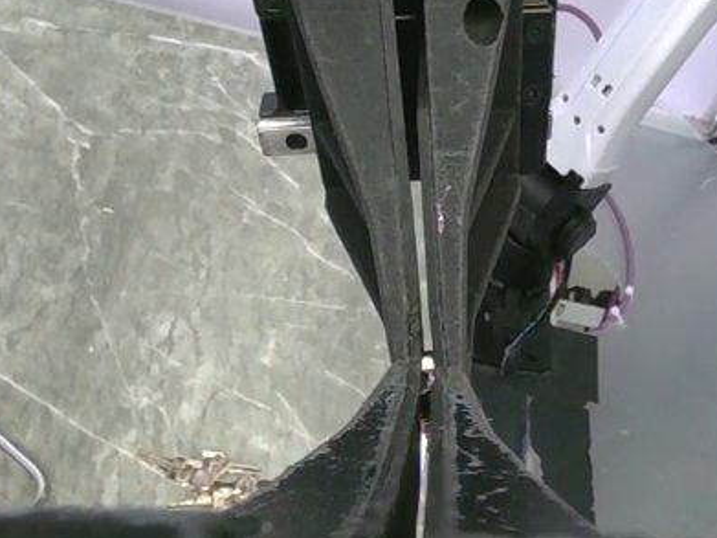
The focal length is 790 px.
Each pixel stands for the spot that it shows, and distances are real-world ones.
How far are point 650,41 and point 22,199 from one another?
1.598 feet

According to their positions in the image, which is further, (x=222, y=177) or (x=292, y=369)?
(x=222, y=177)

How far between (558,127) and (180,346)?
1.039ft

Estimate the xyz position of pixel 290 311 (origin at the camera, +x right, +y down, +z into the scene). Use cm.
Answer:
(-5.1, 3.3, 63.5)

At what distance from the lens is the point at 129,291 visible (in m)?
0.623

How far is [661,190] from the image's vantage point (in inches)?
31.34

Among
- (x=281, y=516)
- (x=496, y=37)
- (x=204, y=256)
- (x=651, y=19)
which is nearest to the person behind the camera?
(x=281, y=516)

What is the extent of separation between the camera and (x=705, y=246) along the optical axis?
2.488 feet

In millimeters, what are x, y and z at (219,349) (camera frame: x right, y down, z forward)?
(-101, 60, 604)

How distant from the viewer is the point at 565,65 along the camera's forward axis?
2.802ft

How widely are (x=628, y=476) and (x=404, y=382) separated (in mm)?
521

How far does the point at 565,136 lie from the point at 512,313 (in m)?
0.156

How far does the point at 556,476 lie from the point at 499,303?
0.469 feet

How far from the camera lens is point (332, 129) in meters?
0.170

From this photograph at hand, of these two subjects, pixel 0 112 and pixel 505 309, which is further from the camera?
pixel 0 112

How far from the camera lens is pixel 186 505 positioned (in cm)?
52.9

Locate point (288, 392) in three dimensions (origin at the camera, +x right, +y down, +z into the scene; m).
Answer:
(-0.049, 0.090, 0.591)

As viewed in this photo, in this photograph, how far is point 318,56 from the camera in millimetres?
161

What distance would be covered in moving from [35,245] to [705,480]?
1.807 feet

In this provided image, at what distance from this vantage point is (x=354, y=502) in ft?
0.272

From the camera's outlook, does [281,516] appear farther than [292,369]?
No

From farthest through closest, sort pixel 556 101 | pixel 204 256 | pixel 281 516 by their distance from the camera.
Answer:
1. pixel 204 256
2. pixel 556 101
3. pixel 281 516

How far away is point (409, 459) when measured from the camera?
0.321 ft
